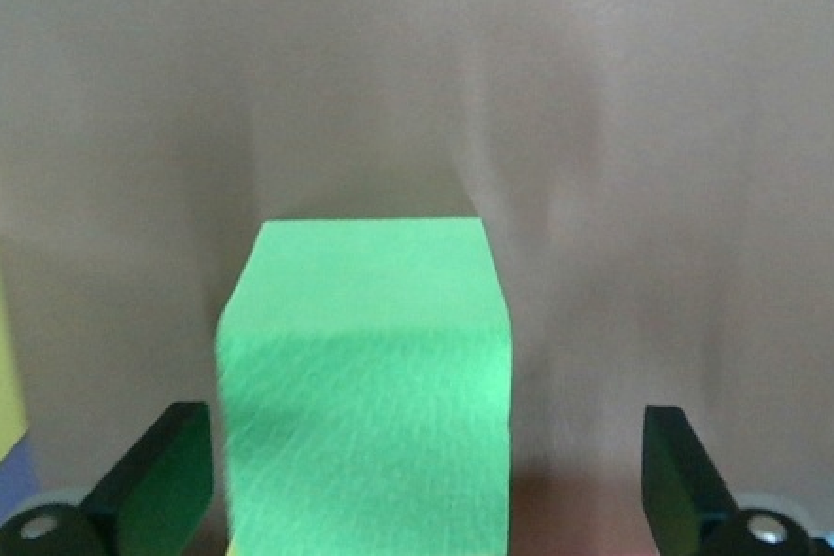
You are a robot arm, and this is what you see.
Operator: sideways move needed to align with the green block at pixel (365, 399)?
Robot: Left: 1.1 cm.
